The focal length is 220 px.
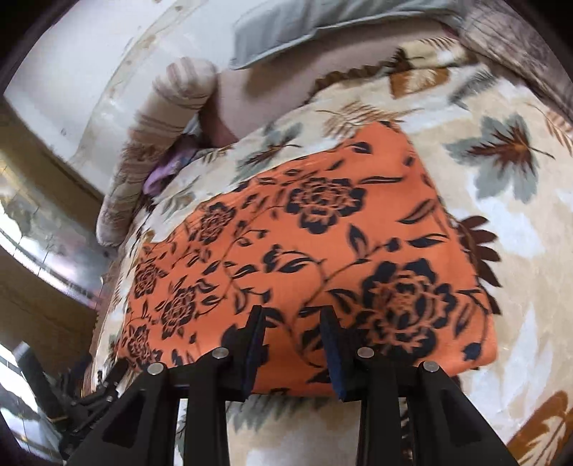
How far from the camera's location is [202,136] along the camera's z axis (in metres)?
0.546

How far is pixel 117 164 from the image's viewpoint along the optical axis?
41.4 cm

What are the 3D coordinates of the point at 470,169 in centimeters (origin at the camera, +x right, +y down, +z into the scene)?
(18.0, -8.3, 15.3)

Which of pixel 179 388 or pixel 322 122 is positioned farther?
pixel 322 122

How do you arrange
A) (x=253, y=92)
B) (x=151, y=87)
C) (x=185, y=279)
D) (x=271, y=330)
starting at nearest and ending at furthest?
(x=271, y=330)
(x=185, y=279)
(x=151, y=87)
(x=253, y=92)

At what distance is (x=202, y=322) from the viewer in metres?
0.195

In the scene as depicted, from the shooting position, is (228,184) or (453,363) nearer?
(453,363)

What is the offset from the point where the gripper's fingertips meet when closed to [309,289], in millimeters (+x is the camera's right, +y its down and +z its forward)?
(13, -9, 30)

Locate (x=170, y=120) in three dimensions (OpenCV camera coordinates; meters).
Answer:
(-0.277, -0.303, 0.385)

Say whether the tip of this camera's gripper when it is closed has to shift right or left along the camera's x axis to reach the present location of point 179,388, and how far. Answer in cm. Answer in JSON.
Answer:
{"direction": "left", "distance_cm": 4.0}

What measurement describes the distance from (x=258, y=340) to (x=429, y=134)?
275 mm

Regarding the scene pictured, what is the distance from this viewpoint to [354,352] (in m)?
0.075

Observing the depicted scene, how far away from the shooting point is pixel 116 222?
23.32 inches

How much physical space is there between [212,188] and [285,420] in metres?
0.428

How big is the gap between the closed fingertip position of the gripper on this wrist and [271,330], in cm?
3.7

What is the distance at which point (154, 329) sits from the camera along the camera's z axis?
0.241m

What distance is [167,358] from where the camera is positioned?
0.191 m

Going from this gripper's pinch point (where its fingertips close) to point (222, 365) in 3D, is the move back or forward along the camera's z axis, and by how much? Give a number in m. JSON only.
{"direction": "back", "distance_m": 0.061}

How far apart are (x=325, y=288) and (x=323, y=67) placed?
463 mm

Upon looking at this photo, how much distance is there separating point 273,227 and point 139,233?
59.3 cm

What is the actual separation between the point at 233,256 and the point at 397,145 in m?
0.210

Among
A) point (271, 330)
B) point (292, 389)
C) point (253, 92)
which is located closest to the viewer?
point (292, 389)

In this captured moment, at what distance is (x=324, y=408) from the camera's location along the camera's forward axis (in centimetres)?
12.6

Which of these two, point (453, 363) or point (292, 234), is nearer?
point (453, 363)

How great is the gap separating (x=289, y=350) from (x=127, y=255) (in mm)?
689

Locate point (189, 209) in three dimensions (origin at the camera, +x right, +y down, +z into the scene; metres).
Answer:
(-0.213, -0.090, 0.422)

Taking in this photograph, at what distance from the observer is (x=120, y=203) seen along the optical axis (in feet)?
1.733
